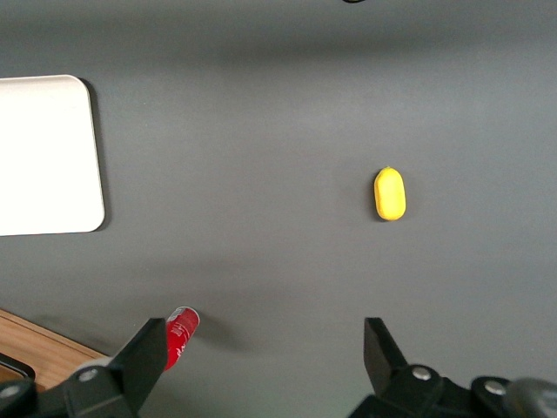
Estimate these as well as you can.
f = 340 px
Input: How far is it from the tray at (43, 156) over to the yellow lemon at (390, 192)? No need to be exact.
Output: Around 23 inches.
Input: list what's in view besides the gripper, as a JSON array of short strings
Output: ["white rounded panel", "small yellow rounded object", "red can or bottle", "wooden item with black handle", "grey surface"]
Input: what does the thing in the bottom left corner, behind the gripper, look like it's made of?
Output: Wood, with a black handle
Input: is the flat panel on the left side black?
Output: No, the flat panel on the left is white.
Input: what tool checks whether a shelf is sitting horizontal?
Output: A spirit level
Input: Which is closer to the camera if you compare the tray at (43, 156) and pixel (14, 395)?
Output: Pixel (14, 395).
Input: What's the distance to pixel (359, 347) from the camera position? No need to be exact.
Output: Around 25 inches.
